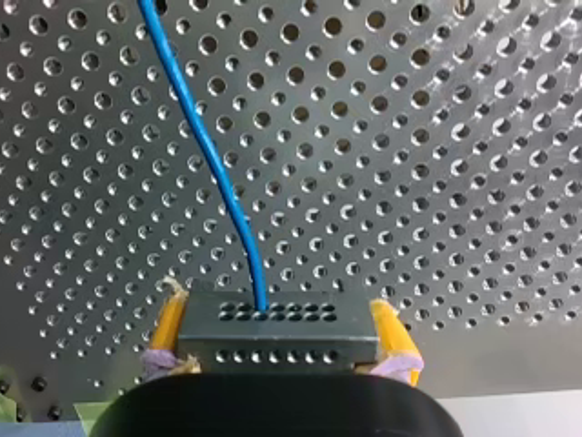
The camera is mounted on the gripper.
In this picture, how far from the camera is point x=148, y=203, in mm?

308 millimeters or so.

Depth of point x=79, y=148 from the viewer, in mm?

I'd say 293 millimeters.

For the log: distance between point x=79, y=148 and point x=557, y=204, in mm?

261 millimeters

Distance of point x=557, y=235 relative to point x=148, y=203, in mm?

It comes to 231 millimeters.

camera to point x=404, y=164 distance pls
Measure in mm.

294 millimeters or so.

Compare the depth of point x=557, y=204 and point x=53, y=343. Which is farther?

Point x=53, y=343, I'd say.

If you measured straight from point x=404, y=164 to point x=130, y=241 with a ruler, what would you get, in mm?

That's roughly 164 millimeters.

